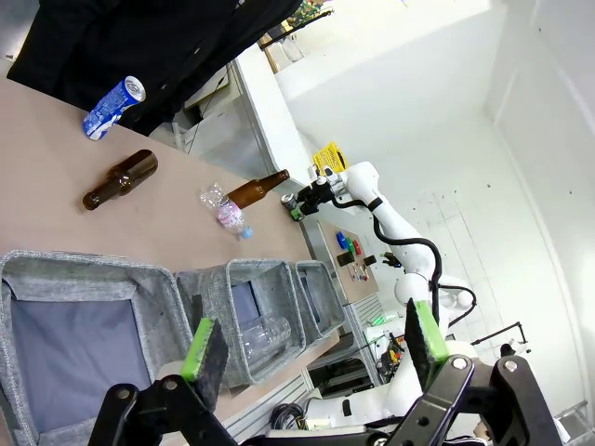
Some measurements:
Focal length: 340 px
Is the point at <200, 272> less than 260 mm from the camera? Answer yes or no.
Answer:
No.
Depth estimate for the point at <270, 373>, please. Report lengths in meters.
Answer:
0.588 m.
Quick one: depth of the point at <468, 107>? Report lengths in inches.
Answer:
115.4 in.
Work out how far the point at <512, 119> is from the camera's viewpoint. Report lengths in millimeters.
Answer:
2553 mm.
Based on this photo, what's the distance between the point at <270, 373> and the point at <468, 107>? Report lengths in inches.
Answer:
129.0 in.
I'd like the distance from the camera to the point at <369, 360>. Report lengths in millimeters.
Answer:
1922 mm.
